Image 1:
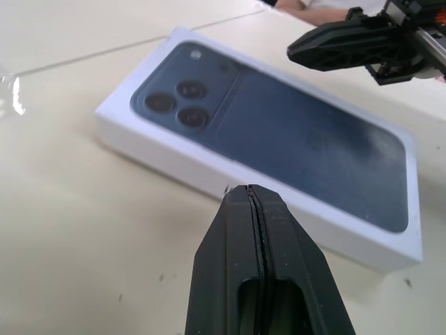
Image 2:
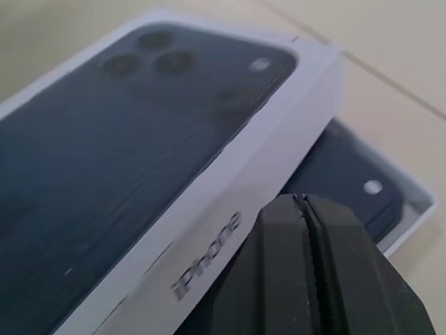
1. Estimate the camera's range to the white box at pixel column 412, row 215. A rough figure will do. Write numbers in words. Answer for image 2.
Seventeen centimetres
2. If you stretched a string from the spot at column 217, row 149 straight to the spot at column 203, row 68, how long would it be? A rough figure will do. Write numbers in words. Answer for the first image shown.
Seven centimetres
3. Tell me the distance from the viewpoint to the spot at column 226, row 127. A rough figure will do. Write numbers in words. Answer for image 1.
Fourteen centimetres
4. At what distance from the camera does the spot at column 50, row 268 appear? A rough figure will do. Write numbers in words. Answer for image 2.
Eleven centimetres
